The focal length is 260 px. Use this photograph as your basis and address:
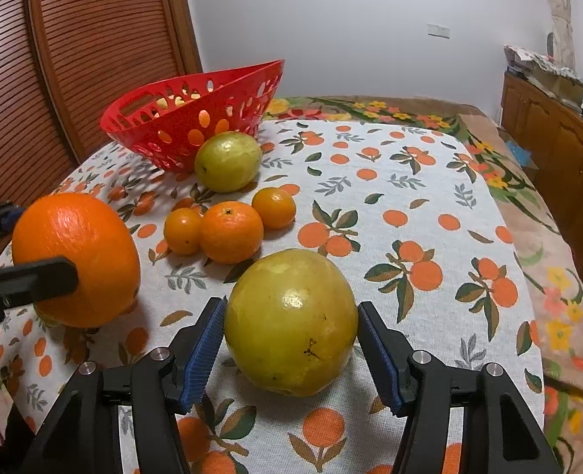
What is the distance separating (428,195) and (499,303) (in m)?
0.122

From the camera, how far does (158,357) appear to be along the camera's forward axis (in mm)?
73

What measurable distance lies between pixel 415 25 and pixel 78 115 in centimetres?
207.9

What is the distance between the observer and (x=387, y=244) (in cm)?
18.8

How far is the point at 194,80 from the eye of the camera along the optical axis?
1.178 ft

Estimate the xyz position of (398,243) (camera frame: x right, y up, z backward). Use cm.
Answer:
(8.0, -0.5, -18.7)

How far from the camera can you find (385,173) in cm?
25.2

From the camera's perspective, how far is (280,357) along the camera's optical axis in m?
0.089

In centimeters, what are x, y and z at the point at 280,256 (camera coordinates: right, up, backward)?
(-0.5, -0.9, -11.8)

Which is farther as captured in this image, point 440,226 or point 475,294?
point 440,226

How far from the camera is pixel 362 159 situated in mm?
276

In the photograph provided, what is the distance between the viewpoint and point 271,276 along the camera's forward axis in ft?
0.350

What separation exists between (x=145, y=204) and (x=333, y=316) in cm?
25.4

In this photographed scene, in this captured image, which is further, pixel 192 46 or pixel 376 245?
pixel 192 46

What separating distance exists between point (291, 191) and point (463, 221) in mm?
161

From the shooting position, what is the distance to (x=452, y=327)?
135 mm

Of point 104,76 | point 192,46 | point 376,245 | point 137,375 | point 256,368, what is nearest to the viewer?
point 137,375

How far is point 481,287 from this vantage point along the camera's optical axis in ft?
0.488

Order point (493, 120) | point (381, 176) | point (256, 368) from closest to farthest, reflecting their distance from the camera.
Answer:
point (256, 368) < point (381, 176) < point (493, 120)

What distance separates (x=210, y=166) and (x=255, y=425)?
0.202 m

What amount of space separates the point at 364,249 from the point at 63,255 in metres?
0.188

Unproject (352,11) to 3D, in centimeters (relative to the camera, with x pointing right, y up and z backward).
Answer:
(44.4, 161.5, -134.8)

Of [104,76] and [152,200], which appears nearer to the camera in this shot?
[152,200]
